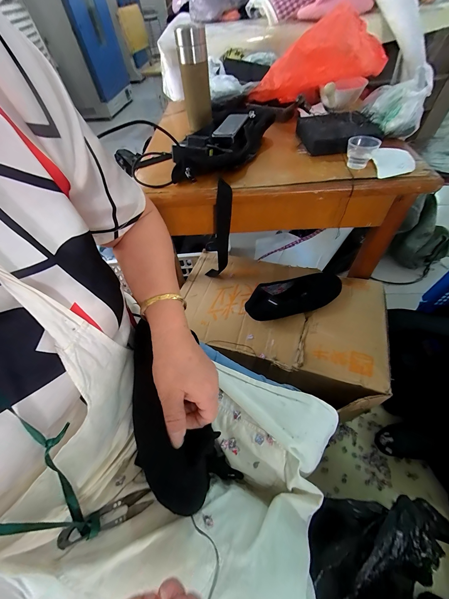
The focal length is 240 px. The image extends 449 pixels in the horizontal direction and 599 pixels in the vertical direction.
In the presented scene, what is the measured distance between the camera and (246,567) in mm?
256

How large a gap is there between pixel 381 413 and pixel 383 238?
514 mm

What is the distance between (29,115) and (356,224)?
570mm

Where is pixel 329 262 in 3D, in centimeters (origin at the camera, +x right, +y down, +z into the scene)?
(42.6, -15.0, 97.1)

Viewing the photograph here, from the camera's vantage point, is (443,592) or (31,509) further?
(443,592)

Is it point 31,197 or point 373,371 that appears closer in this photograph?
point 31,197

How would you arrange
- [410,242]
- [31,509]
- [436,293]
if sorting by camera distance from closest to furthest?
1. [31,509]
2. [436,293]
3. [410,242]

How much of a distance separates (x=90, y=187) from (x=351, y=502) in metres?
0.55

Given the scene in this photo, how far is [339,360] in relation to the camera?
540 millimetres

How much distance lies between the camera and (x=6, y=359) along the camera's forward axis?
168mm

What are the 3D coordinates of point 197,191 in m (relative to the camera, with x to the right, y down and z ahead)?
(-0.055, -0.219, 0.483)

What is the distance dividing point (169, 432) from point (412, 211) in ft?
3.93

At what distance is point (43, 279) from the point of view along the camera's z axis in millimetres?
173

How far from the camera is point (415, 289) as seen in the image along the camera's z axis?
950mm

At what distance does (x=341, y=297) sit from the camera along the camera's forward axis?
0.62 metres

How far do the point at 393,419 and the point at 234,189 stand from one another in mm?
783

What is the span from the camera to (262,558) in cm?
26.3

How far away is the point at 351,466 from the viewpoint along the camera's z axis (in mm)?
653

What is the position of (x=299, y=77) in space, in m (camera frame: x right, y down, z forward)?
(0.212, -0.629, 0.677)

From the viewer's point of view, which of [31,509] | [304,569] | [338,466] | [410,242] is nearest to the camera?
[31,509]

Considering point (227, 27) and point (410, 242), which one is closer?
point (227, 27)

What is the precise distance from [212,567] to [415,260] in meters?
1.23

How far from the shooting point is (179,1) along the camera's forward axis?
4.186 ft
